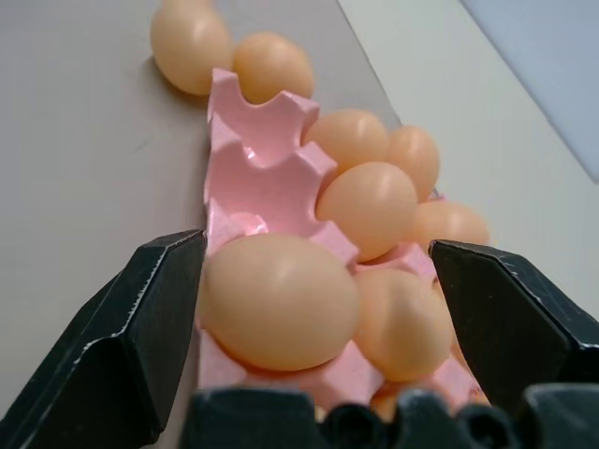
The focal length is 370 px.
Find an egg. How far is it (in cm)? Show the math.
Location: (279, 301)
Endpoints: (270, 369), (289, 235)
Apparent size = √((289 - 270)² + (369 - 235)²) = 135 px
True size ≈ 3.8 cm
Depth = focal length · true size / apparent size = 370 · 3.8 / 135 = 10.4 cm
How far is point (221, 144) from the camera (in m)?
0.146
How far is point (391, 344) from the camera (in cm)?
11.6
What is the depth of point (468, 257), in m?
0.083
